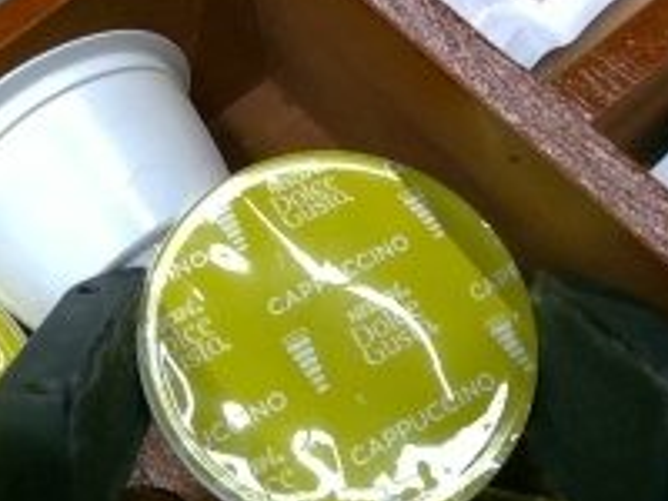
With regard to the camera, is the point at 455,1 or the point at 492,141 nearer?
the point at 492,141

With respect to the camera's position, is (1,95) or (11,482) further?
(1,95)

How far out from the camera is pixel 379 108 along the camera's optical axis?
118mm

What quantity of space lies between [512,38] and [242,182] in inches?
2.01

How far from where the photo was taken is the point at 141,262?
0.310ft

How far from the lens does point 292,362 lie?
3.21 inches

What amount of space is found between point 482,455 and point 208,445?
30 millimetres

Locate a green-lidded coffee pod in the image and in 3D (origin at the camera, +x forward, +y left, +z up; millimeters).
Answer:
(339,335), at (83, 0, -10)

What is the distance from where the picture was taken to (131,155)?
0.319ft

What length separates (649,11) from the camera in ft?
0.315

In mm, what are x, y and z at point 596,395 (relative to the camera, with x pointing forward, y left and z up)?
(77, -27, -15)

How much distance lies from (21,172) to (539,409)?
0.243 feet

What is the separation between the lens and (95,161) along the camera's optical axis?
0.096m

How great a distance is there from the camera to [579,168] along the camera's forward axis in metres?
0.088

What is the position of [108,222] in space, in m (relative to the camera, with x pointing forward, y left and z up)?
(0.096, 0.031, 0.004)

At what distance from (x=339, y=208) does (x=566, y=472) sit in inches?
1.55

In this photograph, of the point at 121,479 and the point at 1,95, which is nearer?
the point at 121,479

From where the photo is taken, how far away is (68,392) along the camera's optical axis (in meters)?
0.066
